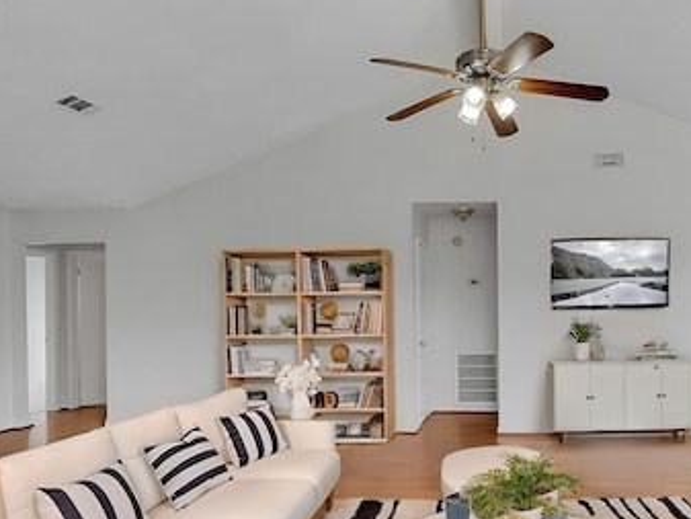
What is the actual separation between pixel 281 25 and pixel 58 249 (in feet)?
16.0

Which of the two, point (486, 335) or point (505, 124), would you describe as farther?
point (486, 335)

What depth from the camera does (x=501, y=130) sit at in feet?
10.5

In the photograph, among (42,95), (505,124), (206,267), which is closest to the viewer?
(505,124)

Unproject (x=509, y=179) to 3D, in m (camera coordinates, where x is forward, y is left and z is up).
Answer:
(5.38, -1.55, 0.74)

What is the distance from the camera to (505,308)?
17.5 ft

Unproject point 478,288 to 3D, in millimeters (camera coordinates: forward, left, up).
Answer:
(6557, -1542, -336)

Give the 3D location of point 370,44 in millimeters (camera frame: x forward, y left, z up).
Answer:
(4380, -218, 1524)

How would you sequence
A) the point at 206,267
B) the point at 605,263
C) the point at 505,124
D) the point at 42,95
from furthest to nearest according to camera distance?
the point at 206,267 > the point at 605,263 > the point at 42,95 > the point at 505,124

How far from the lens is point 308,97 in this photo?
504cm

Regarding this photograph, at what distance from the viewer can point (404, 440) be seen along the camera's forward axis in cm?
532

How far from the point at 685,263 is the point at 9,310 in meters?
6.63

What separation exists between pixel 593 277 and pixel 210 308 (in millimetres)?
3667

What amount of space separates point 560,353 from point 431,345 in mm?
1777

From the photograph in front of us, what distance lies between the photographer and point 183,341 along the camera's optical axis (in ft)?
20.0

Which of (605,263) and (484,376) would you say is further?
(484,376)

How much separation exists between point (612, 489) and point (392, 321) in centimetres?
253

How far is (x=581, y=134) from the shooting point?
206 inches

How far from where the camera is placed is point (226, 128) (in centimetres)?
517

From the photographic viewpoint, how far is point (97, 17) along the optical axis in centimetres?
338

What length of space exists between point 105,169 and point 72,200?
1018mm

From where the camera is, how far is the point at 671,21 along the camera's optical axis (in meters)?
3.38

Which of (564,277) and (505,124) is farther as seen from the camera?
(564,277)
